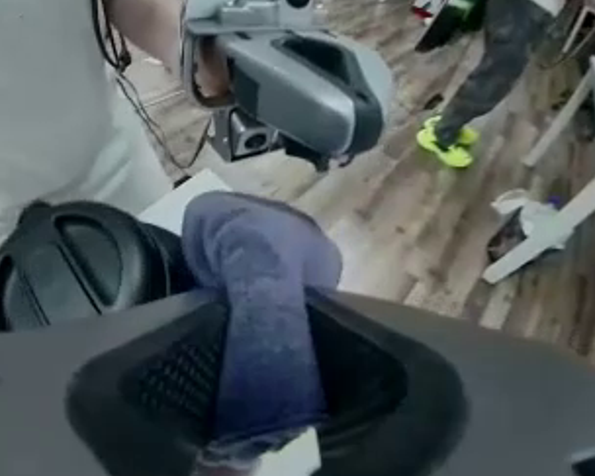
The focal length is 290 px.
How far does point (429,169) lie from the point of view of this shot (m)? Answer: 1.48 m
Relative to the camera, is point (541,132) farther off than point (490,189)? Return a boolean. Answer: true
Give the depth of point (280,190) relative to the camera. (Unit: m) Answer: 1.33 m
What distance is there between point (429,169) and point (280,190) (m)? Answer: 0.80 m
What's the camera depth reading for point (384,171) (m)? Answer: 1.44 m
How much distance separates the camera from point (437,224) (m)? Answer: 1.33 m
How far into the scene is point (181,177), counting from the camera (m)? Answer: 1.33 m
